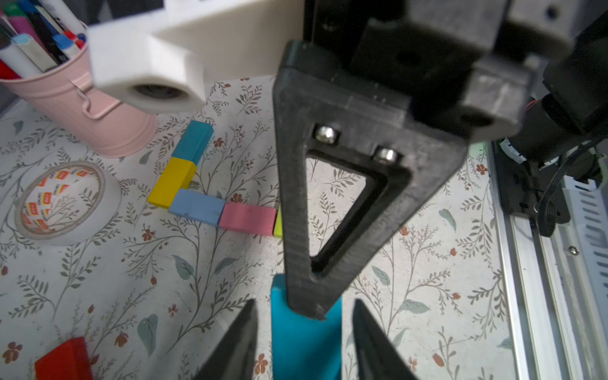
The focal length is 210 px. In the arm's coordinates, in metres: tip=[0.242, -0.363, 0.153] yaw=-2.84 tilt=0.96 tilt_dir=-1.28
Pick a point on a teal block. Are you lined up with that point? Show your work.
Teal block: at (305, 346)
Going straight down, the gripper lands at: (303, 310)
Error right in the picture: about 0.001 m
Error up in the picture: about -0.013 m
Picture right, in the arm's axes = (cos(yaw), sin(yaw)) = (cos(-2.84), sin(-2.84)) = (-0.955, -0.297)
Picture up, in the arm's axes = (-sin(yaw), cos(yaw)) = (0.297, -0.955)
Move = error right * picture right + error up * picture up = 0.001 * (-0.955, -0.297) + (-0.013) * (0.297, -0.955) = (-0.005, 0.012) m
Target = tip + move = (0.242, -0.363) + (-0.005, 0.012) = (0.237, -0.351) m
Length of the move = sqrt((-0.005)^2 + 0.012^2) = 0.013 m
Lined up (within 0.02 m)? 0.013 < 0.02, so yes
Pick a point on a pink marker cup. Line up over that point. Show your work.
Pink marker cup: at (82, 108)
Going straight down, the gripper lands at: (303, 310)
Error right in the picture: about -0.230 m
Error up in the picture: about 0.175 m
Picture right, in the arm's axes = (cos(yaw), sin(yaw)) = (cos(-2.84), sin(-2.84)) = (-0.955, -0.297)
Picture up, in the arm's axes = (-sin(yaw), cos(yaw)) = (0.297, -0.955)
Move = error right * picture right + error up * picture up = -0.230 * (-0.955, -0.297) + 0.175 * (0.297, -0.955) = (0.272, -0.099) m
Target = tip + move = (0.242, -0.363) + (0.272, -0.099) = (0.514, -0.462) m
Length of the move = sqrt(0.272^2 + (-0.099)^2) = 0.289 m
Lined up before moving (within 0.02 m)? 0.289 >= 0.02, so no
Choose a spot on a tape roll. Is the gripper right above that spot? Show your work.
Tape roll: at (66, 204)
Going straight down, the gripper lands at: (303, 310)
Error right in the picture: about -0.294 m
Error up in the picture: about 0.110 m
Picture right, in the arm's axes = (cos(yaw), sin(yaw)) = (cos(-2.84), sin(-2.84)) = (-0.955, -0.297)
Picture up, in the arm's axes = (-sin(yaw), cos(yaw)) = (0.297, -0.955)
Move = error right * picture right + error up * picture up = -0.294 * (-0.955, -0.297) + 0.110 * (0.297, -0.955) = (0.313, -0.018) m
Target = tip + move = (0.242, -0.363) + (0.313, -0.018) = (0.555, -0.381) m
Length of the move = sqrt(0.313^2 + (-0.018)^2) = 0.314 m
Lined up (within 0.02 m)? 0.314 >= 0.02, so no
